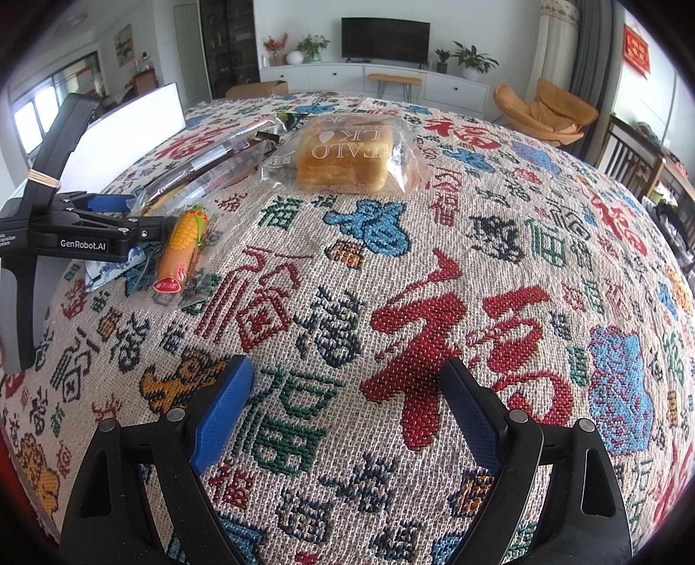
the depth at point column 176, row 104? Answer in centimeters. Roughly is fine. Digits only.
33
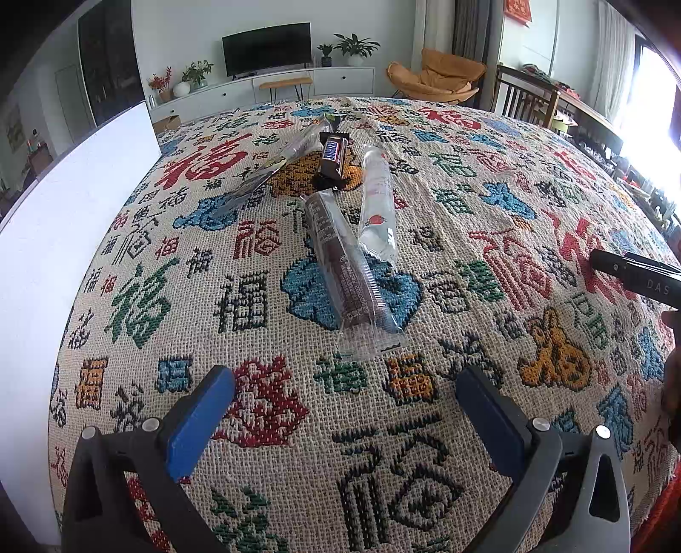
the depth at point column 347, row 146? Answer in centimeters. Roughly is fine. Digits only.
25
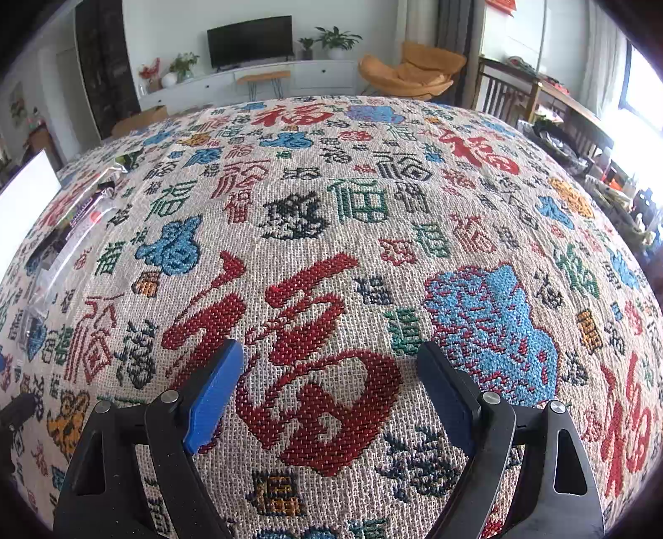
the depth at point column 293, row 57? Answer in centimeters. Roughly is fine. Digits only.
194
